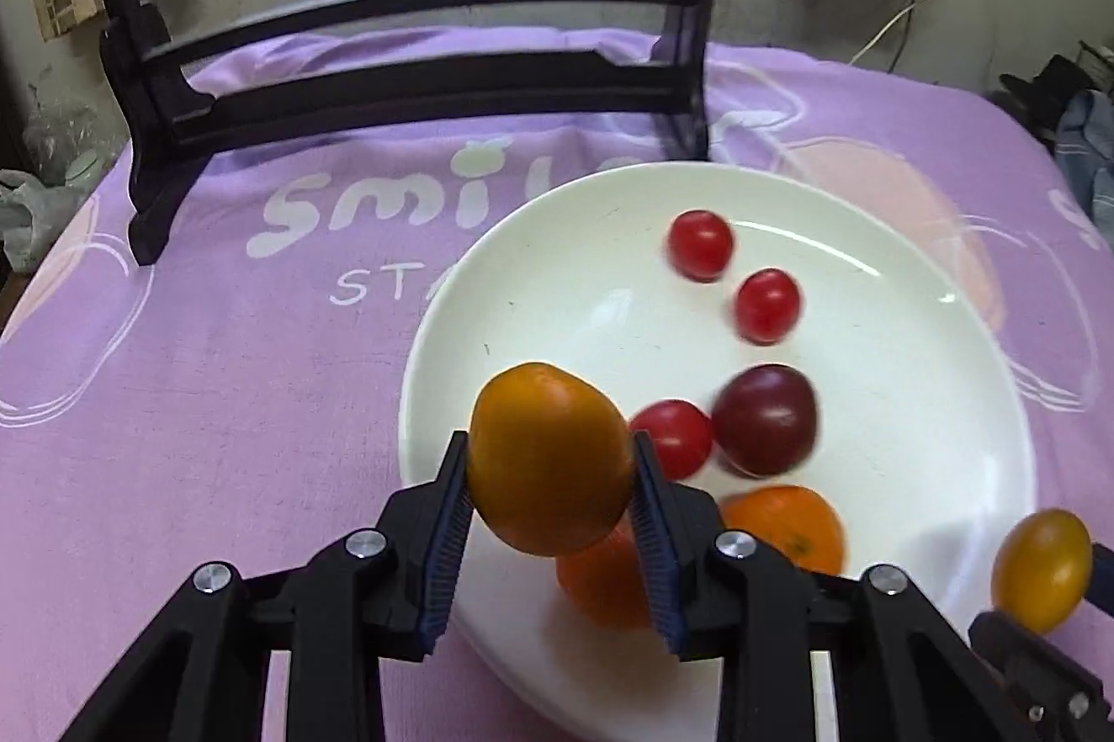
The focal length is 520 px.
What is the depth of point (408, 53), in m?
0.361
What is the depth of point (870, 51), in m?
0.768
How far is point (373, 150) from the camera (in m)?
0.296
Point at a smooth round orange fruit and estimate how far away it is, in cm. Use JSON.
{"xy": [549, 443], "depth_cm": 9.8}
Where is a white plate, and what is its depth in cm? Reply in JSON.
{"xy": [923, 458], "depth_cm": 17.1}
